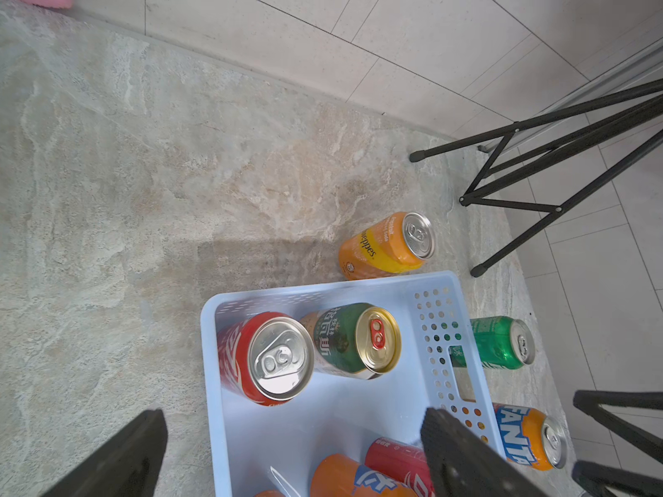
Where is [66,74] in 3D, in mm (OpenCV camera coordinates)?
(-268, -166, 255)

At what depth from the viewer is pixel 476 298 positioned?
560mm

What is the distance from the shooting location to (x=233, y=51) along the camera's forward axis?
1.271 ft

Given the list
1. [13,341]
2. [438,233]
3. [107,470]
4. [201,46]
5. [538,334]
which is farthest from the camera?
[538,334]

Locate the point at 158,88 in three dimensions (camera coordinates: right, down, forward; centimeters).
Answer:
(-20.3, -17.4, 30.7)

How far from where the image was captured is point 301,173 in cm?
39.6

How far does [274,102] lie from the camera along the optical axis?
1.315ft

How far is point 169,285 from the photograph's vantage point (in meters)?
0.259

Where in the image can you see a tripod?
(555, 142)

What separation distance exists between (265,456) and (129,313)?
0.188 meters

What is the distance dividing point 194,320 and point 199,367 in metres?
0.043

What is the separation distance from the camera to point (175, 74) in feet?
1.063

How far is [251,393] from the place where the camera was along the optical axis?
0.180m

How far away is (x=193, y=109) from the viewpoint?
326 mm

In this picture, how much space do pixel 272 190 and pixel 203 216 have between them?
0.099 m

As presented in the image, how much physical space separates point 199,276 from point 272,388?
0.150 metres

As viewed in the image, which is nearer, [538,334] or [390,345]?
[390,345]

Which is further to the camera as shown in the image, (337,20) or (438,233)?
(438,233)
